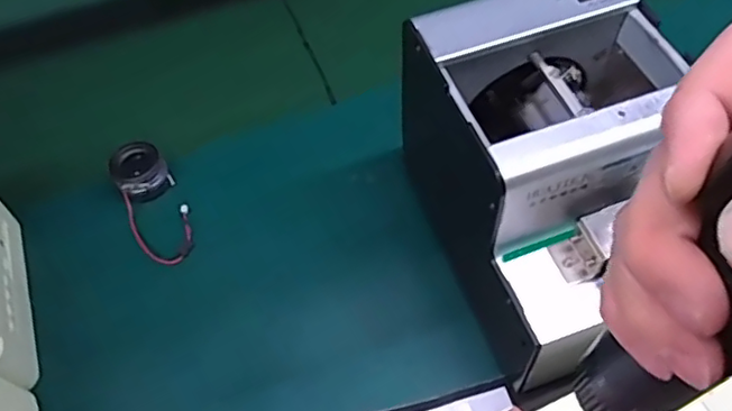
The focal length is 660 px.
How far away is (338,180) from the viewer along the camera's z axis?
48.1 cm

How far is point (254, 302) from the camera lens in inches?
17.46

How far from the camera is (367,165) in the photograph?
488 mm

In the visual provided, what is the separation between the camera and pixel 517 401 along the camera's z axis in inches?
15.21

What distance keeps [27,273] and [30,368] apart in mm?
74

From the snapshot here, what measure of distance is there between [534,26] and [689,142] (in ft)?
0.741

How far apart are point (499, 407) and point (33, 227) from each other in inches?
13.58

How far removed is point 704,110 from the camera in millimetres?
154

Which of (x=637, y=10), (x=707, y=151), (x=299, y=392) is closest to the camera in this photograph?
(x=707, y=151)

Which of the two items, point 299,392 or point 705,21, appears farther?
point 705,21

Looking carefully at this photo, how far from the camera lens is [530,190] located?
0.320 meters

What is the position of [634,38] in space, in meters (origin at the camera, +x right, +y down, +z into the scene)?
(0.150, -0.093, 0.366)

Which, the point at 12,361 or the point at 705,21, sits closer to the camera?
the point at 12,361

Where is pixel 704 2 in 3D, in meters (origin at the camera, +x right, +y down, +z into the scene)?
(0.439, -0.263, 0.851)

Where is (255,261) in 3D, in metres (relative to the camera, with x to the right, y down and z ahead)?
(-0.076, 0.038, 0.453)

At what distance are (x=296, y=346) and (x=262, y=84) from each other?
241 mm

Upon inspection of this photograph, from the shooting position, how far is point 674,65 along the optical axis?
13.50 inches

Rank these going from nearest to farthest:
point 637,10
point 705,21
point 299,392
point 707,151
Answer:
point 707,151
point 637,10
point 299,392
point 705,21

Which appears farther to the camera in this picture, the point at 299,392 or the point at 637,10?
the point at 299,392

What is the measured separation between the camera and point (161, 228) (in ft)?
1.524

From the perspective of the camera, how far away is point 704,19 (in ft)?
2.828

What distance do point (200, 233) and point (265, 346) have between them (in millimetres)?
95

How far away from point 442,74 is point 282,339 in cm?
20.5
